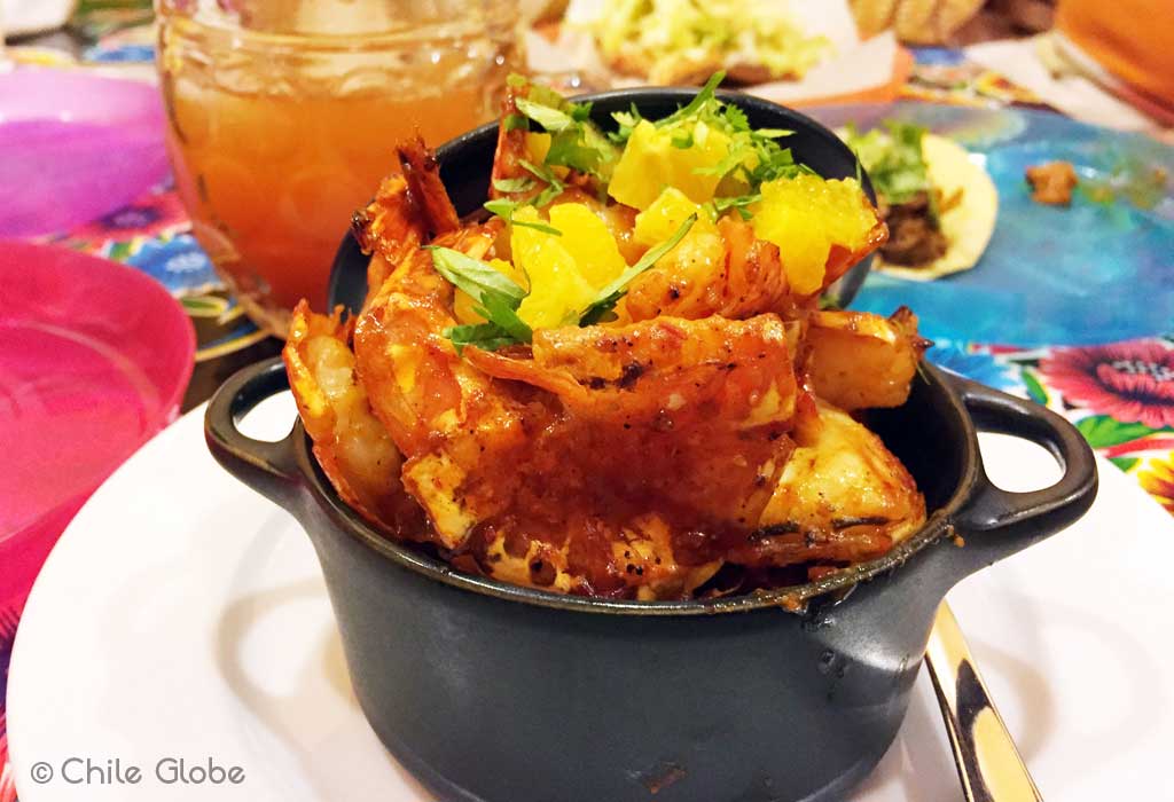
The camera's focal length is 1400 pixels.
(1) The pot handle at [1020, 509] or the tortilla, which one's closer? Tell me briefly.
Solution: Should be the pot handle.
